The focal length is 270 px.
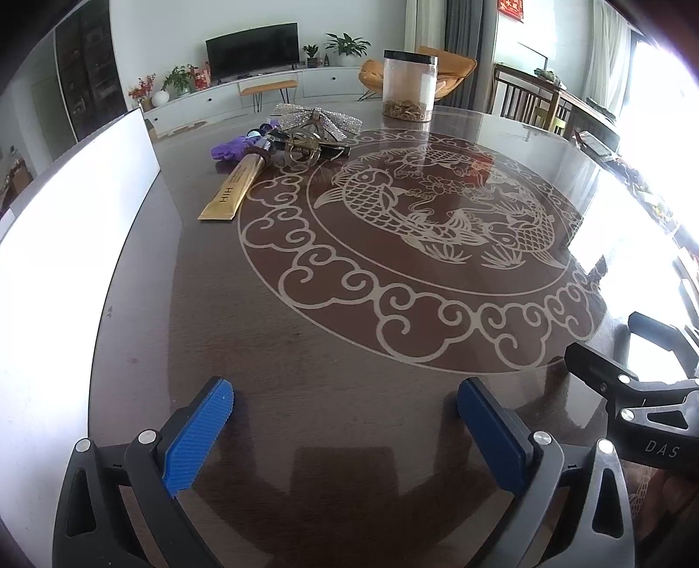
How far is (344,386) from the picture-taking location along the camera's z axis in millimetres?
115

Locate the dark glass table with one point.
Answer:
[305,349]

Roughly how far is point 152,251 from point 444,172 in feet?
0.89

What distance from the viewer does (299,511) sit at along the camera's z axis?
0.08 meters

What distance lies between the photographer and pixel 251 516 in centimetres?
8.0

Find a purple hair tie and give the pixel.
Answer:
[230,148]

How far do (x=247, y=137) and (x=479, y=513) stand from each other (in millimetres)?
360

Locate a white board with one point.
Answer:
(65, 245)

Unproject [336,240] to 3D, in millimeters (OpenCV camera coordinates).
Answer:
(-5, -38, 168)

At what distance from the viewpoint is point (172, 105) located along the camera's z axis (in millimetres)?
1691

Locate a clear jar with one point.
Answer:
[410,85]

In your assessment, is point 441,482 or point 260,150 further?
point 260,150

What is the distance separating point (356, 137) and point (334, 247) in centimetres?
20.1

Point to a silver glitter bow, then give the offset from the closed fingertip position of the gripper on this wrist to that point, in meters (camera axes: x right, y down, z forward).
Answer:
[319,118], offset (-0.022, -0.195, 0.066)

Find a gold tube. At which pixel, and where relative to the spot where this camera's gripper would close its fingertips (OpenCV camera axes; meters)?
(231,188), offset (-0.091, -0.126, 0.060)

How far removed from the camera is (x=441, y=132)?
0.31 metres

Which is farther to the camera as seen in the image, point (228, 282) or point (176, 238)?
point (176, 238)

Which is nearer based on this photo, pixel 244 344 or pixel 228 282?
pixel 244 344

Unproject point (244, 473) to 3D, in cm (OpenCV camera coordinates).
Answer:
(-4.2, 7.3, 9.1)

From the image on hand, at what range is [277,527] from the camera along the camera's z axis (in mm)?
78

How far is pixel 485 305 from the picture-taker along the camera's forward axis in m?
0.14

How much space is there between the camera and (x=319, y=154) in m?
0.22

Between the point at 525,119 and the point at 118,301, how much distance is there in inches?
102.91
